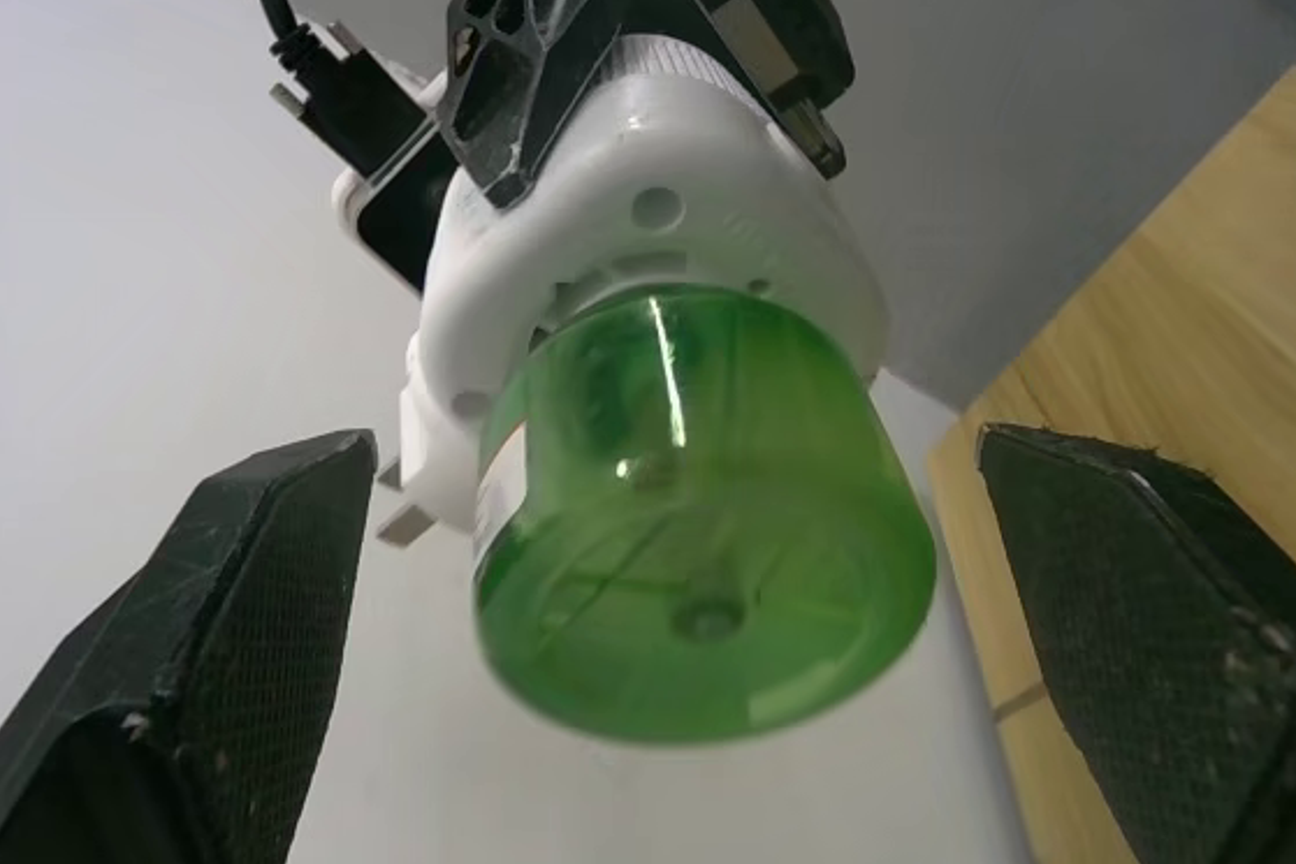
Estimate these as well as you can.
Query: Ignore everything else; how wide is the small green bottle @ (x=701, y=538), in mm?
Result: 45
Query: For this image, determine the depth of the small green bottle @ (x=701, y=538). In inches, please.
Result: 3.4
